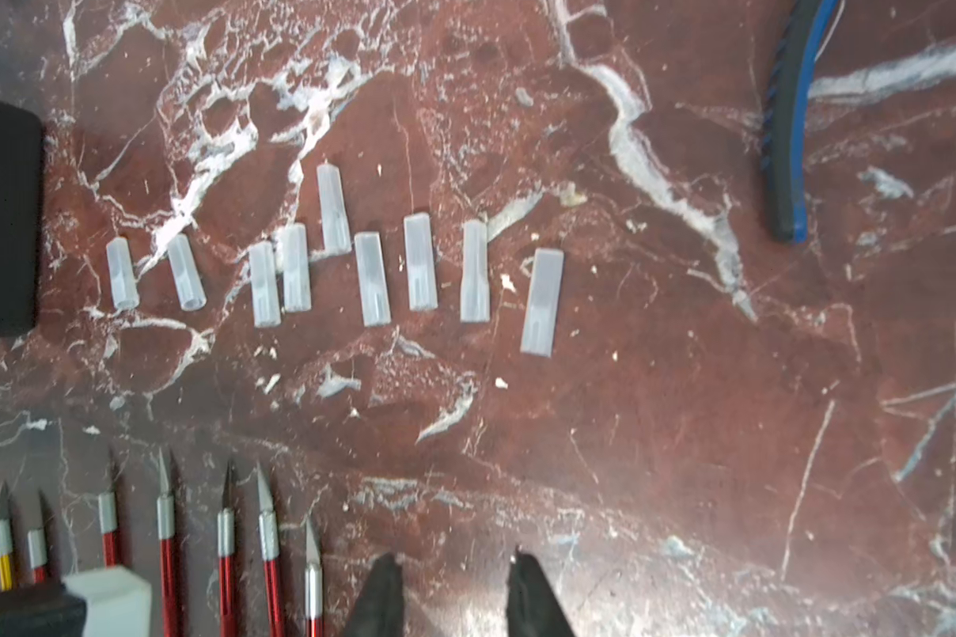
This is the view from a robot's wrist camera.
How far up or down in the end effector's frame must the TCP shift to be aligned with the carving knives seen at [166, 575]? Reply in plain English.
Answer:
Go 17.7 centimetres down.
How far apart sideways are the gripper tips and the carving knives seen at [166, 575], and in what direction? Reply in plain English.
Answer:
Around 15.6 centimetres to the left.
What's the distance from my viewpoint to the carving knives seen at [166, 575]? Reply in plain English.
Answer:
Somewhere near 29.0 centimetres.
